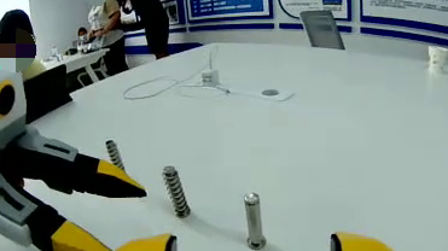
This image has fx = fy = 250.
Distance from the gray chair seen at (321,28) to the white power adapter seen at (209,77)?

Approximately 98.9 cm.

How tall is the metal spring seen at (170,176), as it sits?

It's 5.6 cm tall.

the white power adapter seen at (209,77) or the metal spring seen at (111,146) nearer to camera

The metal spring is nearer.

